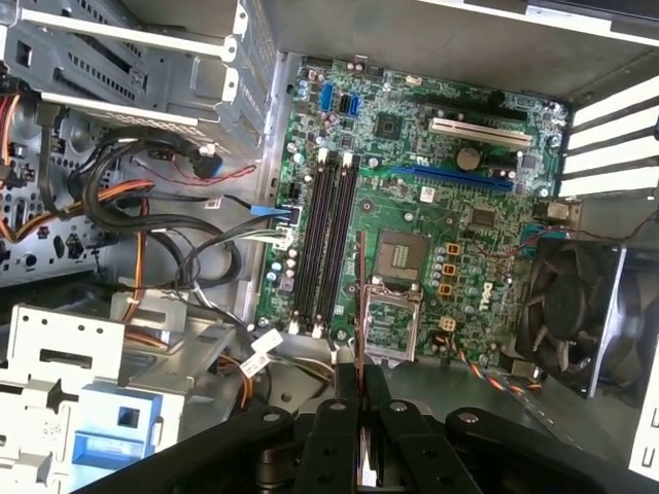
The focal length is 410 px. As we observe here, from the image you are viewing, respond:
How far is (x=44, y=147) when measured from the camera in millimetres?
226

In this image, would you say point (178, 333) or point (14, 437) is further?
point (178, 333)

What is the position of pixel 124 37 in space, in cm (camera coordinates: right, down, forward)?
(-11.0, -11.4, 21.5)

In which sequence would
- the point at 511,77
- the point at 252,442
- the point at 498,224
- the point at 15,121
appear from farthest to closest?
the point at 498,224
the point at 511,77
the point at 15,121
the point at 252,442

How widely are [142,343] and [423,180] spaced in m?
0.283

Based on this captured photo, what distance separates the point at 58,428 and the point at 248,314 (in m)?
0.170

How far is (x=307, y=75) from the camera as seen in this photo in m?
0.348

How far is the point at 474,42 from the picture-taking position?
0.892 ft

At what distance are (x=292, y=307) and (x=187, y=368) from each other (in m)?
0.122

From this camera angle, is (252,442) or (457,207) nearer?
(252,442)

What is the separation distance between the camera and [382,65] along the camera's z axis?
1.128 ft

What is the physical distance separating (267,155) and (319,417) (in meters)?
0.291

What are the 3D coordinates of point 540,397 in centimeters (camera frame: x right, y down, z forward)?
(16.6, 11.6, 32.0)

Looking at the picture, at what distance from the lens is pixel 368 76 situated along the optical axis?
34.9 centimetres

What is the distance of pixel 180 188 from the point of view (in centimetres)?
35.6

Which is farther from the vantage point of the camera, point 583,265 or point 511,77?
point 511,77

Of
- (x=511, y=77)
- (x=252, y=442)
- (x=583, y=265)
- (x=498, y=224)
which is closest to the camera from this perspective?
(x=252, y=442)

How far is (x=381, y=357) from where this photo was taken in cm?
34.2

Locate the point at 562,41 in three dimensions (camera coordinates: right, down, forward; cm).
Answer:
(14.9, -13.4, 25.7)

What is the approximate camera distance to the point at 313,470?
0.263 ft

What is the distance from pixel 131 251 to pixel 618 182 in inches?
15.67

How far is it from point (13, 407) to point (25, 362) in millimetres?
26

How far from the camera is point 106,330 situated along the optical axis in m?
0.217
